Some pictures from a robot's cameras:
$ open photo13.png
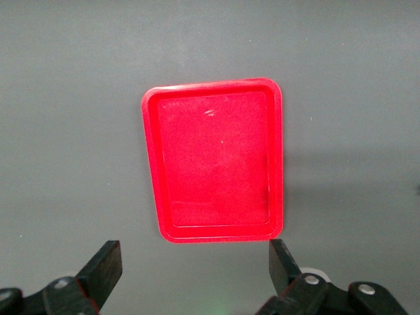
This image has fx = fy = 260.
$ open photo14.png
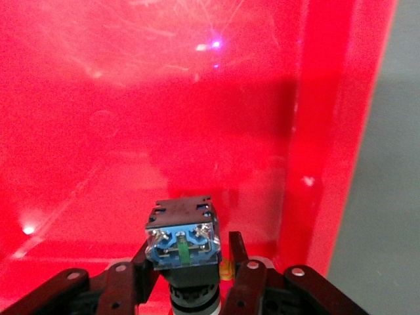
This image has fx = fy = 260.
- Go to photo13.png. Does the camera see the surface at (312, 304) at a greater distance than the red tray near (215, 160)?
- no
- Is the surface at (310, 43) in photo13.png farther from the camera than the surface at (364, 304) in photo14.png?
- yes
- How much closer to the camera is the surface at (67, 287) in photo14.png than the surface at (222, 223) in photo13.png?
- 18.2 inches
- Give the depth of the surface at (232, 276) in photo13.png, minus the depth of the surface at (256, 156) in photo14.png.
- 17.7 inches
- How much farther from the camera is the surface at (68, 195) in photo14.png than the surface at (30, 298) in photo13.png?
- 2.5 inches
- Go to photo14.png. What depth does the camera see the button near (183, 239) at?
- 4.4 inches
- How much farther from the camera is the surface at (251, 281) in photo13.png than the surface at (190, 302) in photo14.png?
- 18.7 inches
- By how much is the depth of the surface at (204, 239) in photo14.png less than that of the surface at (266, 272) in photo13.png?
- 18.7 inches
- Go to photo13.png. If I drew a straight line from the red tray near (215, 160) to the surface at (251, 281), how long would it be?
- 12.1 inches
